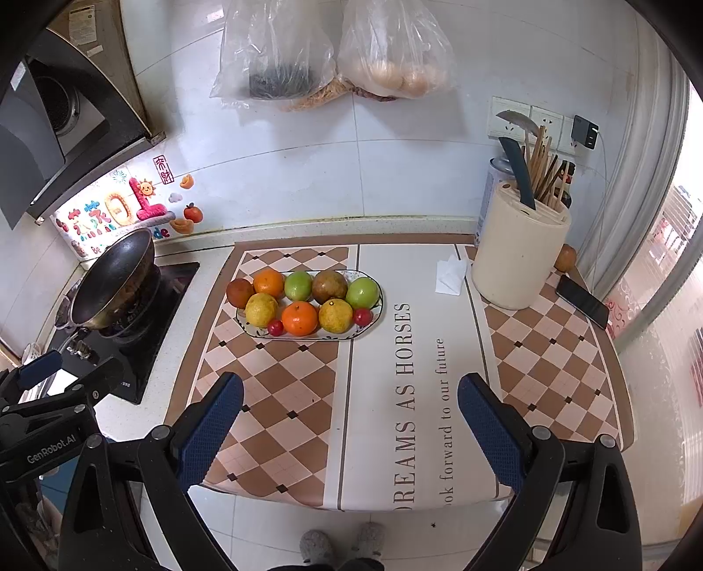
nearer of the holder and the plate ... the holder
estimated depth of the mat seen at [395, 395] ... 39.3 cm
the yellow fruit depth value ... 44.6 cm
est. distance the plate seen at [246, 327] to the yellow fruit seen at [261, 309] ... 5.8 cm
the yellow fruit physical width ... 5.7 cm
